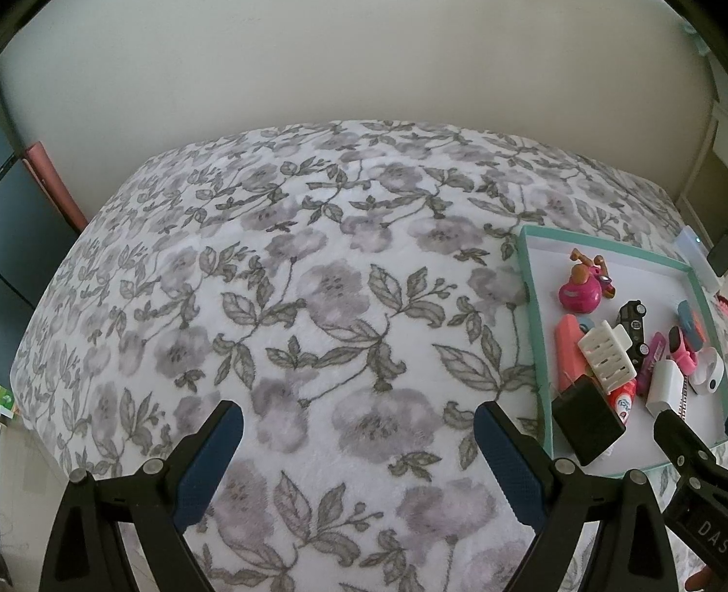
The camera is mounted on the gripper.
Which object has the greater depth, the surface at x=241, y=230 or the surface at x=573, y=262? surface at x=241, y=230
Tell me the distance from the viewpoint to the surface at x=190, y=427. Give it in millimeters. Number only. 213
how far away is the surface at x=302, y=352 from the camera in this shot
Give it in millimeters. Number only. 245
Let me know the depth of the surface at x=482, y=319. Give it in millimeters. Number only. 245
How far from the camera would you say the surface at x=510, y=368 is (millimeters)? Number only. 218
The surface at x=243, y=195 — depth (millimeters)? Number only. 396
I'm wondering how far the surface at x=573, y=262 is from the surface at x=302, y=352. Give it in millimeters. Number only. 292
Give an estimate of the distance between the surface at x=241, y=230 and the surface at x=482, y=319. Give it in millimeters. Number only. 293
